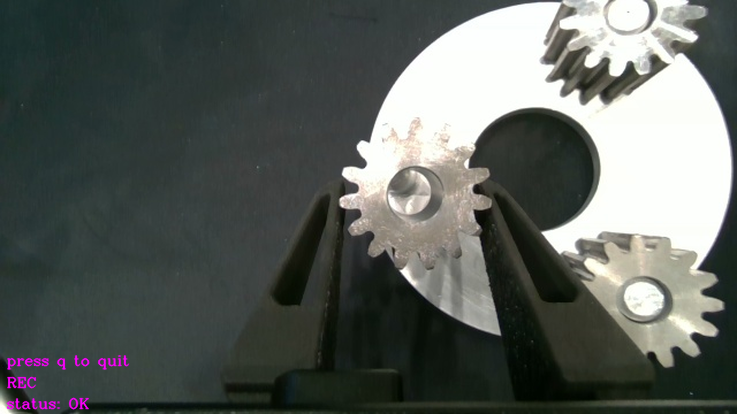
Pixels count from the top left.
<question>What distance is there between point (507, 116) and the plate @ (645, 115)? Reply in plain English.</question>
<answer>approx 5.0cm</answer>
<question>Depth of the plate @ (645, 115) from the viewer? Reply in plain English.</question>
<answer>Depth: 14.2cm.</answer>
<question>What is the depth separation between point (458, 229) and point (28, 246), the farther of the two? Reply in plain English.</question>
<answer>Roughly 11.9cm.</answer>
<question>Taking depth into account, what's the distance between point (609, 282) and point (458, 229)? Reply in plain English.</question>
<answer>I'd say 5.9cm.</answer>
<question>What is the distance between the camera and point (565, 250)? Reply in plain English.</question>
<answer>Roughly 14.5cm from the viewpoint.</answer>
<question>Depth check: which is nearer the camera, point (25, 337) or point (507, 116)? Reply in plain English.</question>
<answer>Going with point (507, 116).</answer>
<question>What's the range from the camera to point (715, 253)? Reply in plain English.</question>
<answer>It's about 14.1cm away.</answer>
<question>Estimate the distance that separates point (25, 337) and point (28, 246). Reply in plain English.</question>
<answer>Best guess: 5.3cm.</answer>
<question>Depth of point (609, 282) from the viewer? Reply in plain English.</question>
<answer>Maybe 11.8cm.</answer>
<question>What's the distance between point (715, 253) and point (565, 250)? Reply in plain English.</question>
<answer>Around 5.5cm, point to point.</answer>
